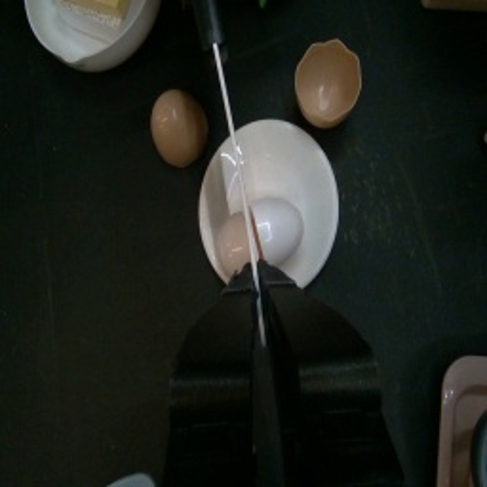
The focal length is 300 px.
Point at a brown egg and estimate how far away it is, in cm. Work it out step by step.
Location: (177, 122)
Opposite edges: (151, 128), (206, 128)
Size in pixels = 206 - 151 = 55 px
Real size ≈ 4.1 cm
Distance = focal length · real size / size in pixels = 300 · 4.1 / 55 = 22.4 cm
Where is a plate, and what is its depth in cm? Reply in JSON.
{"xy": [280, 158], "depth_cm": 22.2}
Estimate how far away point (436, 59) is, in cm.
22.2
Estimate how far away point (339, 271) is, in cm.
21.2
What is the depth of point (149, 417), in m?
0.219
